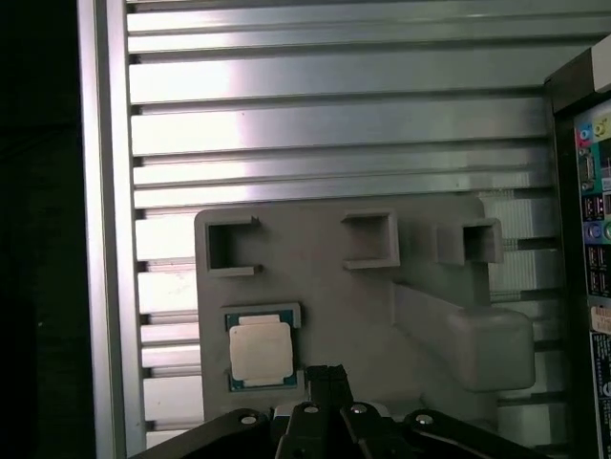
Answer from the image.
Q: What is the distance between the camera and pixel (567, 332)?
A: 28 centimeters
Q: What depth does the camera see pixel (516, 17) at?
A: 30 centimeters
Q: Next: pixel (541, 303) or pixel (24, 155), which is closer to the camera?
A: pixel (541, 303)
